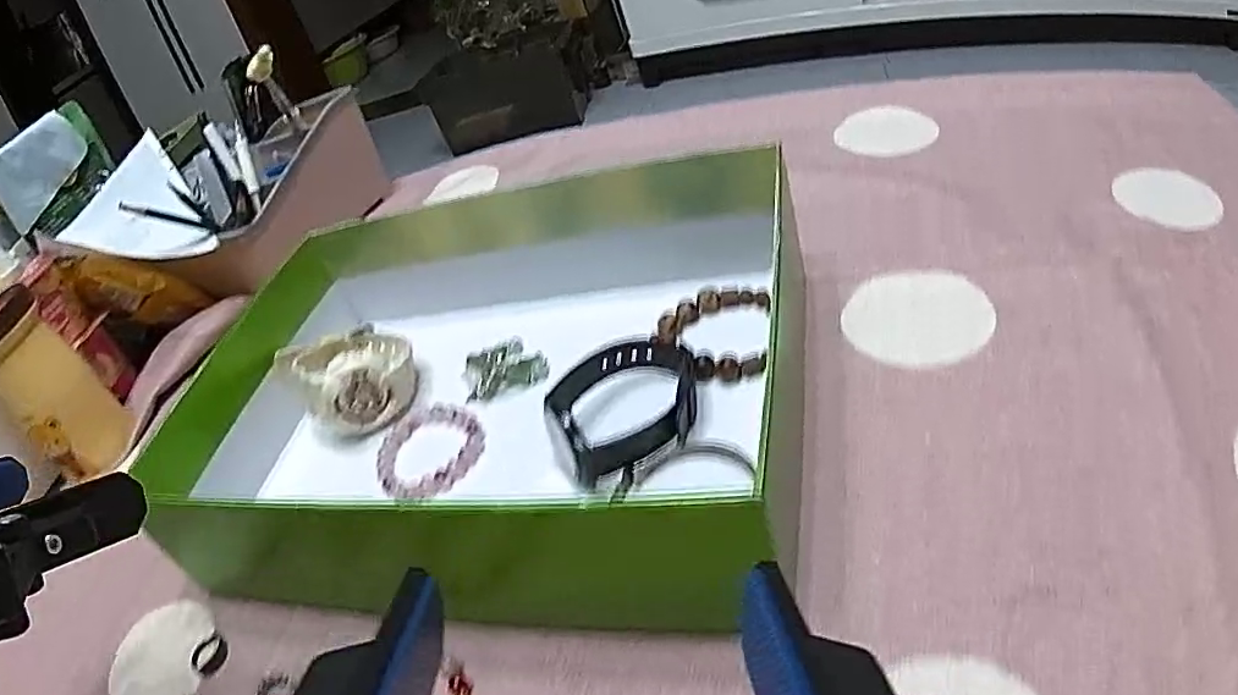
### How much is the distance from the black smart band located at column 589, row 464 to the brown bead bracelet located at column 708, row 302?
The distance of the black smart band located at column 589, row 464 from the brown bead bracelet located at column 708, row 302 is about 0.114 m.

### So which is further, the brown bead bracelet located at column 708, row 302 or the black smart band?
When the brown bead bracelet located at column 708, row 302 and the black smart band are compared by camera distance, the farther is the brown bead bracelet.

